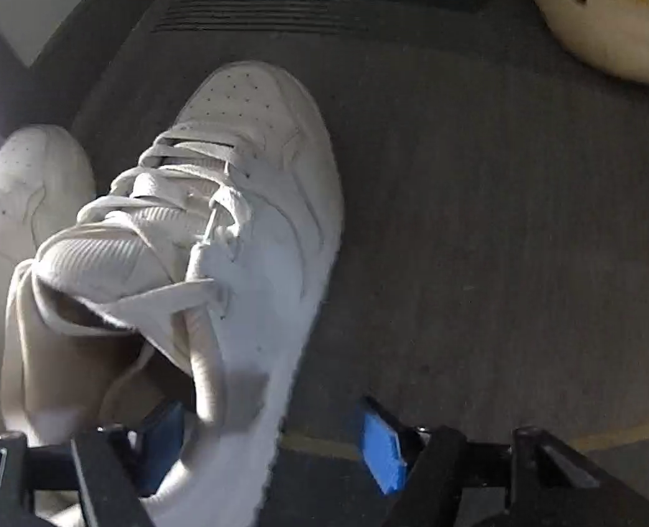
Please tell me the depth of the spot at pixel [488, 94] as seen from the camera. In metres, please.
The camera is 0.365 metres from the spot at pixel [488, 94].

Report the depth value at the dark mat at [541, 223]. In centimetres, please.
The camera is 31.7 centimetres from the dark mat at [541, 223].

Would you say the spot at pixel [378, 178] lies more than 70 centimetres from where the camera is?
No

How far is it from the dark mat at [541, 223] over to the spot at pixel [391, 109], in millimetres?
~149 millimetres

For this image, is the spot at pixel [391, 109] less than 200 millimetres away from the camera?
No

